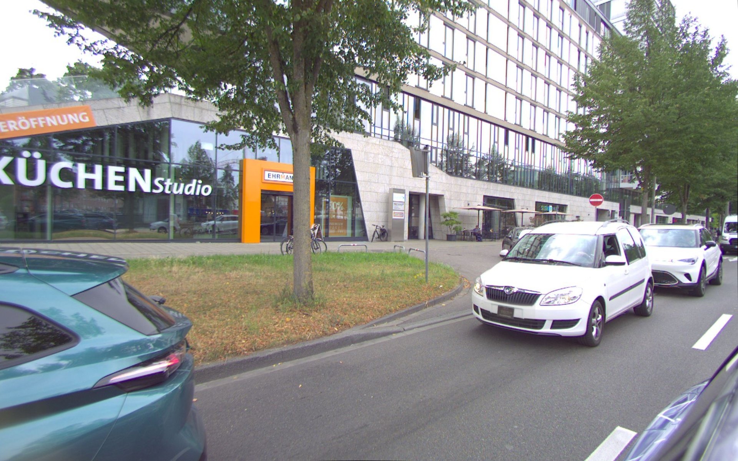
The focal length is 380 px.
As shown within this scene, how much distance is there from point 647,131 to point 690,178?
879cm

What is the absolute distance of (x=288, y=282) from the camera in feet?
20.9

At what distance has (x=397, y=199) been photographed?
24935 mm

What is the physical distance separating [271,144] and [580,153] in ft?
58.0

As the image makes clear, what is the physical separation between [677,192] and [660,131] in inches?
556

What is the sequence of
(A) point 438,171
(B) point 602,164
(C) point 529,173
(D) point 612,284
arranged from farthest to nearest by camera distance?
(C) point 529,173
(A) point 438,171
(B) point 602,164
(D) point 612,284

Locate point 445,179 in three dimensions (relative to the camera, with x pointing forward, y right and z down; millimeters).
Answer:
(29284, 6238, -3426)

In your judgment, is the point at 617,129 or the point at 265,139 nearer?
the point at 265,139

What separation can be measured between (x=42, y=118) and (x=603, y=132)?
2568 cm

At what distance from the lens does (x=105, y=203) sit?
50.5 ft

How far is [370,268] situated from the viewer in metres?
10.9

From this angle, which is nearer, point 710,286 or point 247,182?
point 710,286

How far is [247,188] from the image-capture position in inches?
734

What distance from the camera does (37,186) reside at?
1408 cm

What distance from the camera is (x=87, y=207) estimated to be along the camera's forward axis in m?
15.0

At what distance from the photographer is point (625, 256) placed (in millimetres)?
5263

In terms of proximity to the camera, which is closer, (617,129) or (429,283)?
(429,283)

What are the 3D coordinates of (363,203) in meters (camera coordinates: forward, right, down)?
(24.04, -0.04, -1.37)

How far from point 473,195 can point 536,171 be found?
11.7 m

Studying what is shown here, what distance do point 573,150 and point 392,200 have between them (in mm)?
10897

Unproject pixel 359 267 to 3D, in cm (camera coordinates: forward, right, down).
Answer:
(1084, -13, 112)

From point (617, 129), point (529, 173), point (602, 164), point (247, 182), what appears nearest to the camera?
point (247, 182)

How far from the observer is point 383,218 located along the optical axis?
25.1 metres
